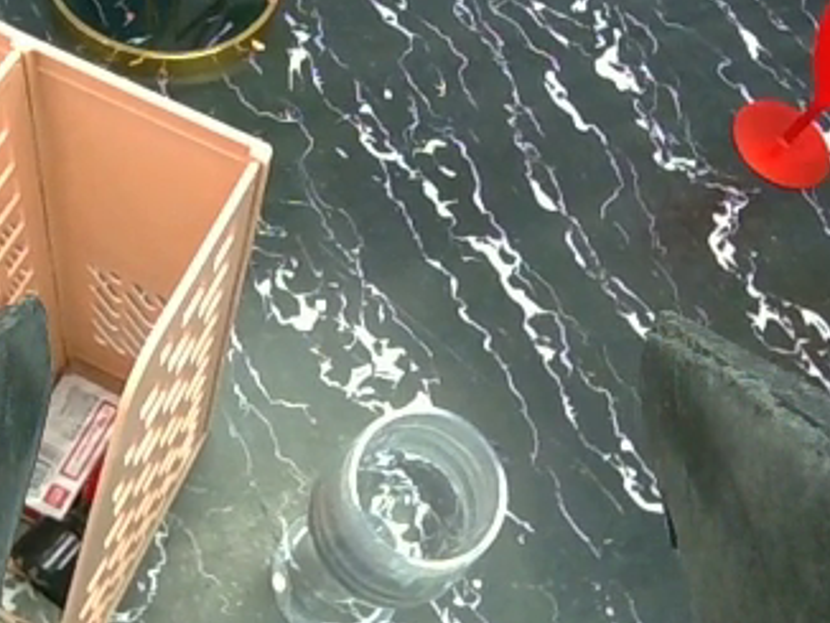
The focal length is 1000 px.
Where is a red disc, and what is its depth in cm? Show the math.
Pixel: (793, 164)
Edge pixels: (741, 110), (822, 180)
Size in pixels = √((822 - 741)² + (180 - 110)²) = 107 px
Physical size ≈ 7.4 cm
Distance from the camera = focal length · physical size / size in pixels = 1000 · 7.4 / 107 = 69.2 cm
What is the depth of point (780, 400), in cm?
10.4
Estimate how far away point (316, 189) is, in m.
0.617
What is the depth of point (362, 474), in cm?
38.6
